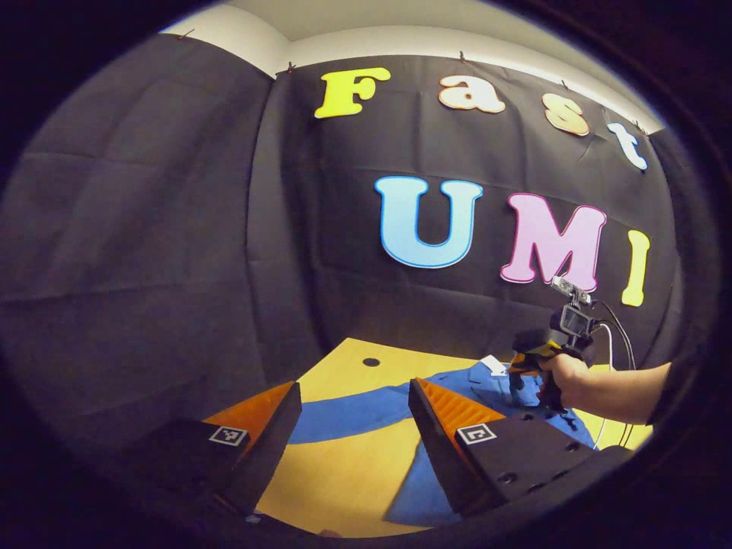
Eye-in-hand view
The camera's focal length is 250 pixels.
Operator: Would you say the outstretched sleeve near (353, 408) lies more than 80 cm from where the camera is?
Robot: No
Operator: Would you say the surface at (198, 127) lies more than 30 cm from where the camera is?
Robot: Yes
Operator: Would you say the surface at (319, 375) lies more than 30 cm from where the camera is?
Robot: Yes
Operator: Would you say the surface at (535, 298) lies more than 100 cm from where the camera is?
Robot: No
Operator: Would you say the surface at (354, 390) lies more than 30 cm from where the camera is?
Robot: Yes
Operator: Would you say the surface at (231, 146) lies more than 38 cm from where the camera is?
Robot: Yes
